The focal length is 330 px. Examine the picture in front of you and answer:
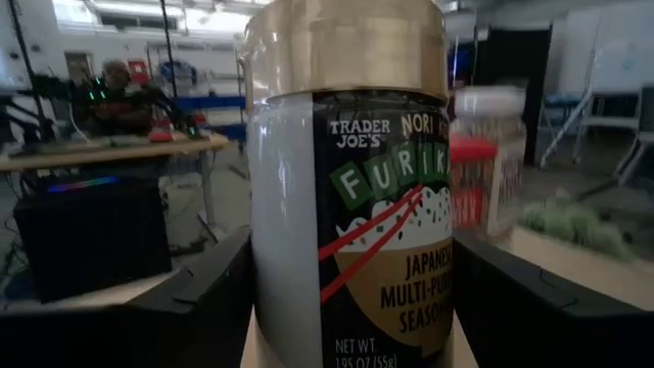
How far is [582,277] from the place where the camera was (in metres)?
0.199

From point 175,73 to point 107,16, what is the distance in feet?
2.881

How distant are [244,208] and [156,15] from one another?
274.4 centimetres

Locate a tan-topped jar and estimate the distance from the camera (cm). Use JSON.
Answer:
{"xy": [347, 184], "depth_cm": 7.4}

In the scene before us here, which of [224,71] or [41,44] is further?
[224,71]

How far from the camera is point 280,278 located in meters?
0.079

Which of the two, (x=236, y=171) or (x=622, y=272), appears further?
(x=236, y=171)

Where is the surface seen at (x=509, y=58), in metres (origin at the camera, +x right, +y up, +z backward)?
(1.908, 1.363, -3.478)

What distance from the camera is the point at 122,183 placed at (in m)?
1.807

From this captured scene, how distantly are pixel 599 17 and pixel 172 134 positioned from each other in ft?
14.828

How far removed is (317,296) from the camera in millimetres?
75

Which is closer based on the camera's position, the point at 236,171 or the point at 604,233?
the point at 604,233

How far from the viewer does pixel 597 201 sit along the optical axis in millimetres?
2656

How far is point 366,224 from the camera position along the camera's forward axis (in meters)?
0.074

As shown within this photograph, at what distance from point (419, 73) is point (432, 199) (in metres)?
0.031

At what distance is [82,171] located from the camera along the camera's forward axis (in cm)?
191.9

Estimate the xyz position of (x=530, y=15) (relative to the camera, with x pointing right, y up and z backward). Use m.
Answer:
(2.535, 2.158, -4.119)

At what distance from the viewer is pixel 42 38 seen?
339.4 cm
